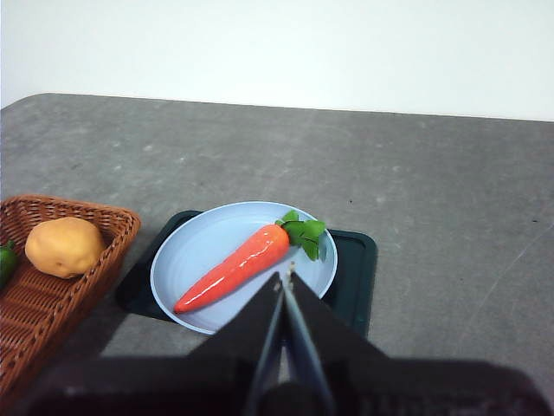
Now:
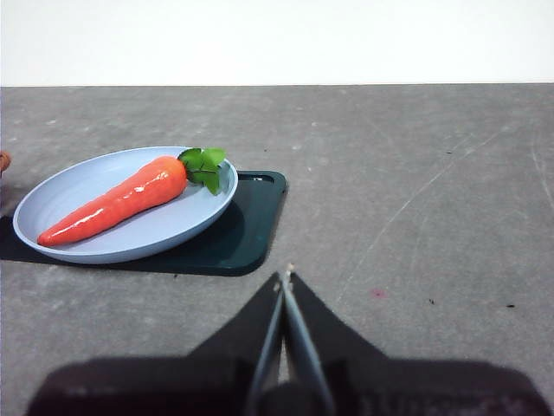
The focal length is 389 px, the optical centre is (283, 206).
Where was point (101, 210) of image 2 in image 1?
[222, 279]
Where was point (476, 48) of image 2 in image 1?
out of view
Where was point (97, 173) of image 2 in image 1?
[207, 227]
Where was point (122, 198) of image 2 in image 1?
[238, 267]
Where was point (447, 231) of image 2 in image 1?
[534, 325]
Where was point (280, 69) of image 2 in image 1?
[358, 96]
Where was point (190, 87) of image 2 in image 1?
[268, 107]
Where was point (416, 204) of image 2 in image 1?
[504, 287]
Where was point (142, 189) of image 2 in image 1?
[254, 258]
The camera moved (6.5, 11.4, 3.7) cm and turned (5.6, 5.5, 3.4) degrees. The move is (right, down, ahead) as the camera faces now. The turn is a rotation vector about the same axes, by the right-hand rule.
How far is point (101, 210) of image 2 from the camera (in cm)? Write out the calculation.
Same point in image 1: (222, 279)
Lens distortion: small
Without the rotation = (222, 279) rotated by (-5.6, -5.5, -3.4) degrees = (187, 326)
Shift in y = 326 - 210 = 116 px
Pixels from centre = 326 - 206 = 120 px
Depth = (focal length * move down - pixels from centre * move ahead) / shift = (389 * 11.4 - 120 * 3.7) / 116 = (4434.6 - 444) / 116 = 3990.6 / 116 = 34.4 cm
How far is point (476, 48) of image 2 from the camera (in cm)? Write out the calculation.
Same point in image 1: out of view, so can't triangulate
Depth ~ 66.5 cm
